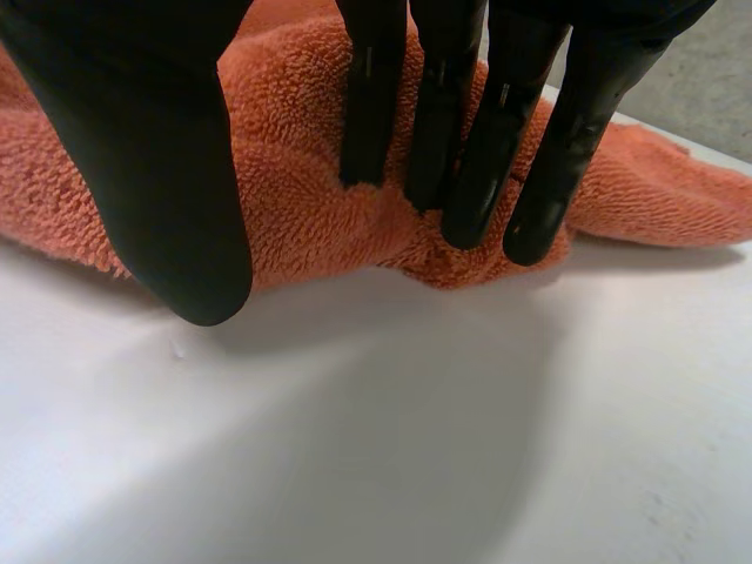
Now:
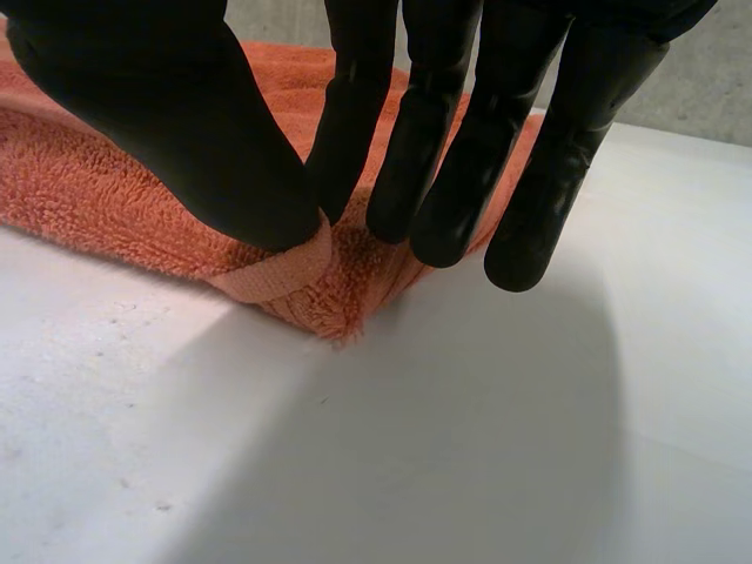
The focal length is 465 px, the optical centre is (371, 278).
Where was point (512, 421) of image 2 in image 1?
out of view
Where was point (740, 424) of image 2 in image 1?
out of view
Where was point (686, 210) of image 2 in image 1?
out of view
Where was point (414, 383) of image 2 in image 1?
out of view
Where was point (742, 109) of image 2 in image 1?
out of view
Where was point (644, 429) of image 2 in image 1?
out of view
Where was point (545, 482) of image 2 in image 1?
out of view
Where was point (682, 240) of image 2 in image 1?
out of view
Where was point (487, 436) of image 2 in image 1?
out of view
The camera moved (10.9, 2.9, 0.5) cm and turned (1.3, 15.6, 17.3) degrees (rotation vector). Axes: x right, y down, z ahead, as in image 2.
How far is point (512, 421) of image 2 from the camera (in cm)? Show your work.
In image 1: out of view, so can't triangulate
Depth ~ 14.0 cm
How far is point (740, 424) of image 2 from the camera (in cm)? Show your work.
In image 1: out of view, so can't triangulate
Depth ~ 14.8 cm
